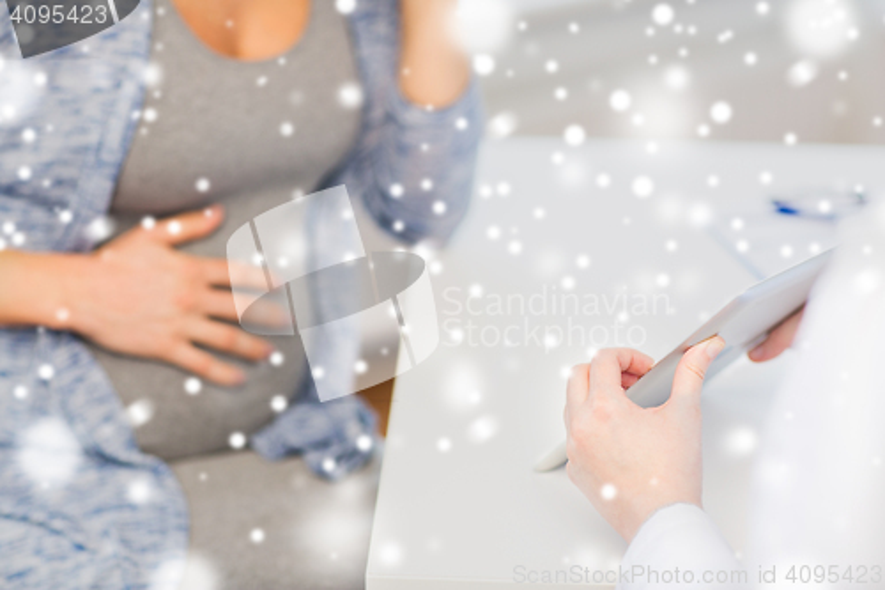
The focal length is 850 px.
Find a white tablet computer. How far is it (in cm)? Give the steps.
Pixel: (730, 328)
Edge pixels: (538, 470), (829, 257)
Span in the image = sqrt((829 - 538)^2 + (470 - 257)^2) = 361 px
True span: about 22.0 cm
Depth = focal length * true span / span in the image = 850 * 22.0 / 361 = 51.8 cm
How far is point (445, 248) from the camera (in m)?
0.74
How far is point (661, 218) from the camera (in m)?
0.76
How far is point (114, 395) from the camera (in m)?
0.66
